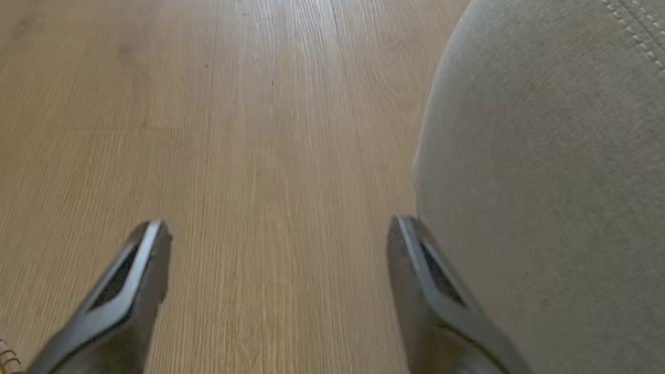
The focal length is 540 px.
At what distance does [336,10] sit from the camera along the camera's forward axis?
846 mm

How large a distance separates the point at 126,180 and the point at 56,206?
0.077 m

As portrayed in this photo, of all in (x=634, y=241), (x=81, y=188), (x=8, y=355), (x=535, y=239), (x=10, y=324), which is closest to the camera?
(x=634, y=241)

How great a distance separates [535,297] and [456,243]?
9.5cm

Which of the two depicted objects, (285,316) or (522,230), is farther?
(285,316)

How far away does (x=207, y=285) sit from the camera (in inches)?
20.58

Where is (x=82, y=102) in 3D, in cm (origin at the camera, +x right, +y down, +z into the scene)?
(-32.0, -10.7, 67.1)

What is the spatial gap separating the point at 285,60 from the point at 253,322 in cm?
38.9

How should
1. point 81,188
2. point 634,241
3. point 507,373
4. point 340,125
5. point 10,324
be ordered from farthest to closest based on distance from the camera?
point 340,125 → point 81,188 → point 10,324 → point 634,241 → point 507,373

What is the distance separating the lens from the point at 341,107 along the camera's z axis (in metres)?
0.699

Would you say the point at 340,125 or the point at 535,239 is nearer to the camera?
the point at 535,239

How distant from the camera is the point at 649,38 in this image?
0.770 ft

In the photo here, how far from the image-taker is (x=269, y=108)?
0.689m

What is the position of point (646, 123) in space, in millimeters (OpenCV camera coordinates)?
(119, -25, 221)

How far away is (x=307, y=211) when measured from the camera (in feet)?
1.929

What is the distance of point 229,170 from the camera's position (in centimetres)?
61.5

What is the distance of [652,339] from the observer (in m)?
0.204

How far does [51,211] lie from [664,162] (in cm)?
54.4

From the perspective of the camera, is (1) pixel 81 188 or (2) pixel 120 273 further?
(1) pixel 81 188

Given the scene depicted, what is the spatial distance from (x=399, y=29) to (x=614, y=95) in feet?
2.030

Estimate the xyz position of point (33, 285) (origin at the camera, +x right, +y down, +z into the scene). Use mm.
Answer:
(-285, 95, 505)

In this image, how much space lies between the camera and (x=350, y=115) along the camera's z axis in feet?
2.270

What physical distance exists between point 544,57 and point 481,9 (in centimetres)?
8.6
